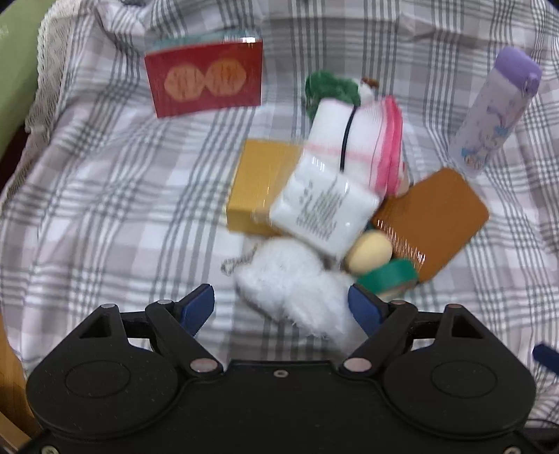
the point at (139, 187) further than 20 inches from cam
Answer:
no
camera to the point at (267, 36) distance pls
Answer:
11.1 inches
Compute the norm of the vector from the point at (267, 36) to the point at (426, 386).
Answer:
15.0 inches
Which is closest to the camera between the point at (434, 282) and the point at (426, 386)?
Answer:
the point at (426, 386)
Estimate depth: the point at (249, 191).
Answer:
7.9 inches
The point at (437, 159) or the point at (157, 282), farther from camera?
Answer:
the point at (437, 159)
